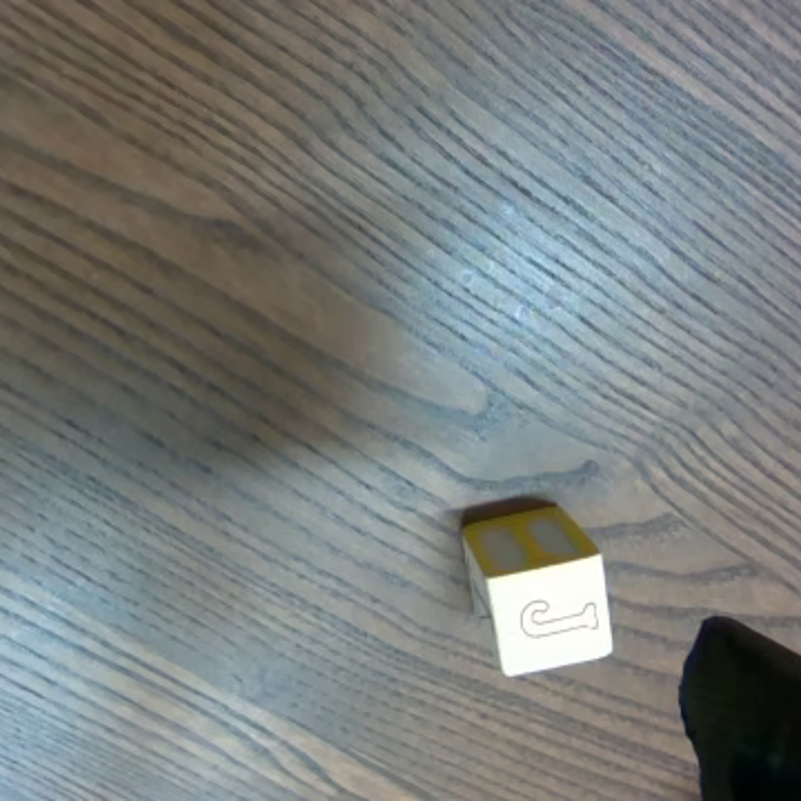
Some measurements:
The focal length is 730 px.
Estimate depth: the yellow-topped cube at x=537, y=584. Roughly 0.181 m
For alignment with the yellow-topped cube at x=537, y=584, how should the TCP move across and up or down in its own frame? 0.060 m right, 0.048 m down
